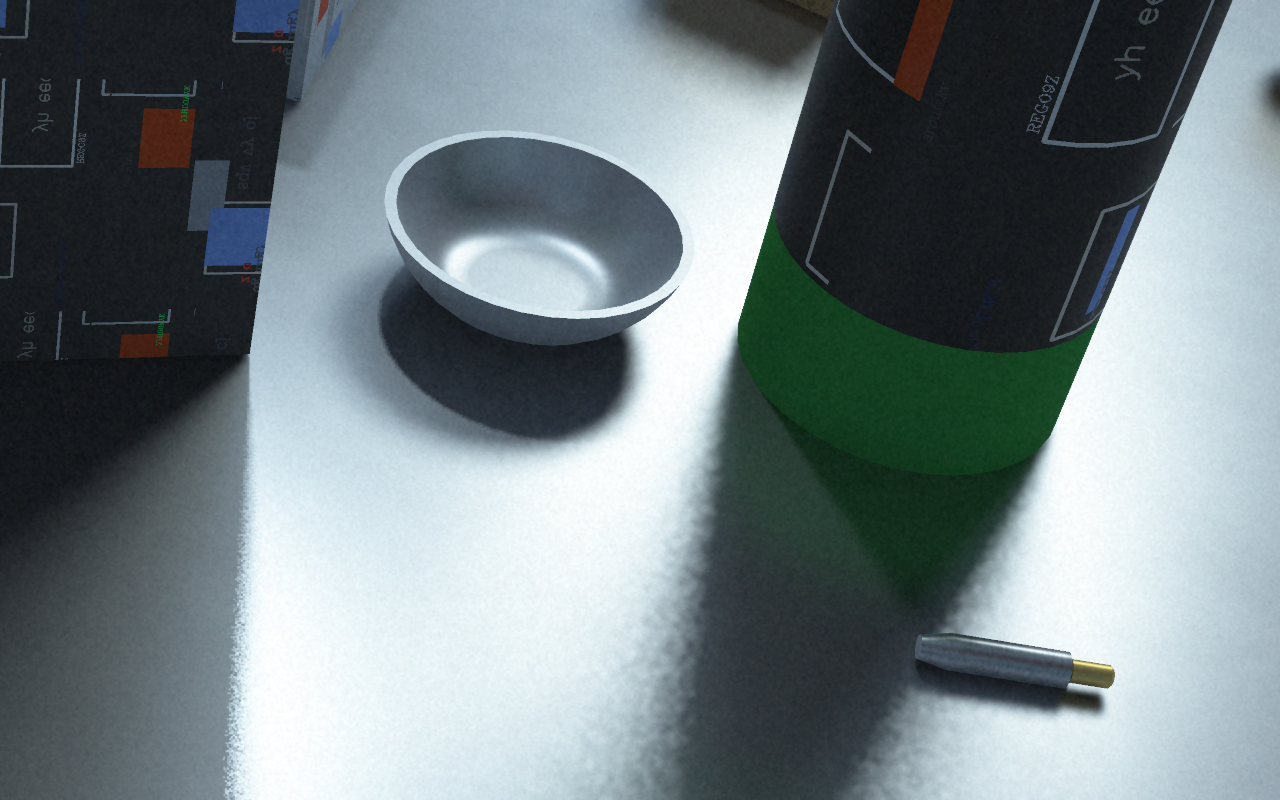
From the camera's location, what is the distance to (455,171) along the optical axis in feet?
2.08

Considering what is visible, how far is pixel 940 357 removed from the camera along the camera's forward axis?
0.58 meters

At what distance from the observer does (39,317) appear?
0.56 metres

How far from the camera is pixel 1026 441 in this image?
614mm

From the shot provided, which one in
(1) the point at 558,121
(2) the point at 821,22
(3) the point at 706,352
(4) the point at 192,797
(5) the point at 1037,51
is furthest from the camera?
(2) the point at 821,22

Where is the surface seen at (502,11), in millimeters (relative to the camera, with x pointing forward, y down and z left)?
(738, -118, 42)

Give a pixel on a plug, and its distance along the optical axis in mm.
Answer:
[1010,661], 549 mm

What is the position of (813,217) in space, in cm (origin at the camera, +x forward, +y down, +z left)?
(58.6, -4.4, -4.2)

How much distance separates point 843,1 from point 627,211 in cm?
10.0

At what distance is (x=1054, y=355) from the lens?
594mm

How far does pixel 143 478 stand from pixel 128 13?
105 mm

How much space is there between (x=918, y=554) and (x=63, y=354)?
20.9 centimetres

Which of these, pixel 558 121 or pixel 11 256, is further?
pixel 558 121

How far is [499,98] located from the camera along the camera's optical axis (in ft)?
2.29

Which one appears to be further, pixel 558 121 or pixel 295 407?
pixel 558 121

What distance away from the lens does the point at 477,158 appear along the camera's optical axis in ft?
2.10

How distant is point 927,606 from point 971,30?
13.5cm

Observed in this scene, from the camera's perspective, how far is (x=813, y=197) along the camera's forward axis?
58.5 cm
